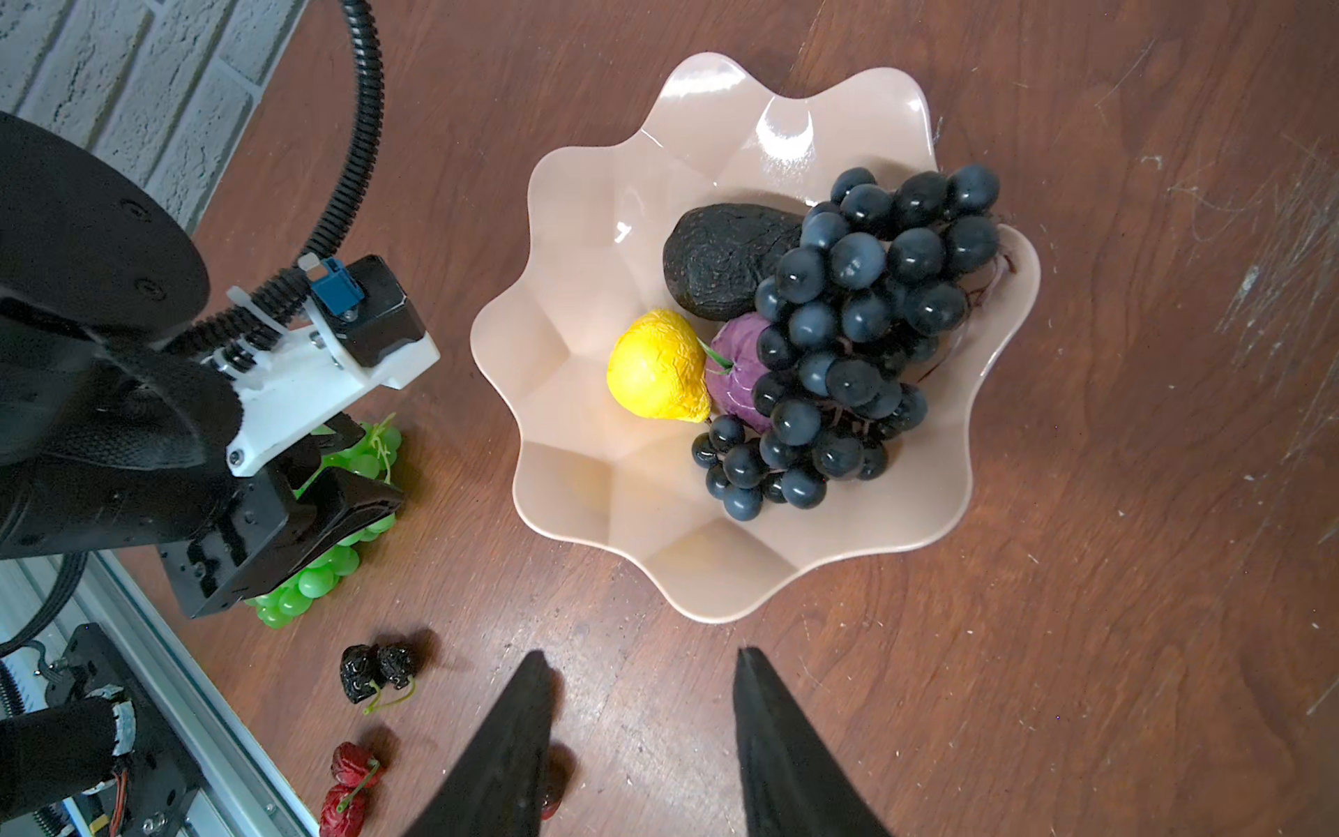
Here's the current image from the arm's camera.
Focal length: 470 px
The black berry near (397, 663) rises two centimetres from the table.
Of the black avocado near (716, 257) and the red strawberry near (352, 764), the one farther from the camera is the red strawberry.
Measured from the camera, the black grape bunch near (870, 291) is seventeen centimetres away.
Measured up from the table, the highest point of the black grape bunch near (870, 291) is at eleven centimetres.
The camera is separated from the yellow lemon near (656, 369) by twenty-four centimetres.
